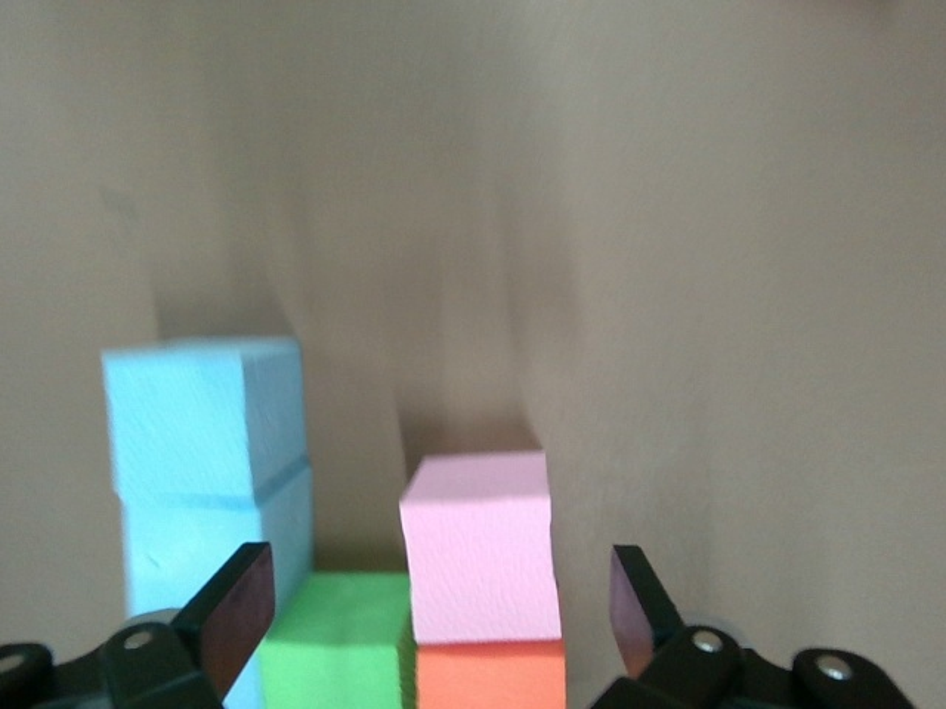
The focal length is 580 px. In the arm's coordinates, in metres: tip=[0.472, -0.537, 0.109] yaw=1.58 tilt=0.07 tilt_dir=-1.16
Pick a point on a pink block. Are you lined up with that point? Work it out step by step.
Pink block: pixel (475, 510)
Where the gripper would land: (459, 513)
Offset right in the image ~ 0.006 m
Offset up in the image ~ 0.001 m
Image right, in the arm's axes = (cos(yaw), sin(yaw)) = (cos(1.58), sin(1.58)) = (-0.009, 1.000)
Image up, in the arm's axes = (-sin(yaw), cos(yaw)) = (-1.000, -0.009)
Move = offset right * image right + offset up * image up = 0.006 * (-0.009, 1.000) + 0.001 * (-1.000, -0.009) = (-0.001, 0.006) m
Goal = tip + move = (0.472, -0.537) + (-0.001, 0.006) = (0.471, -0.531) m
Length of the move = sqrt((-0.001)**2 + 0.006**2) = 0.006 m
Lined up (within 0.02 m)? 0.006 < 0.02, so yes
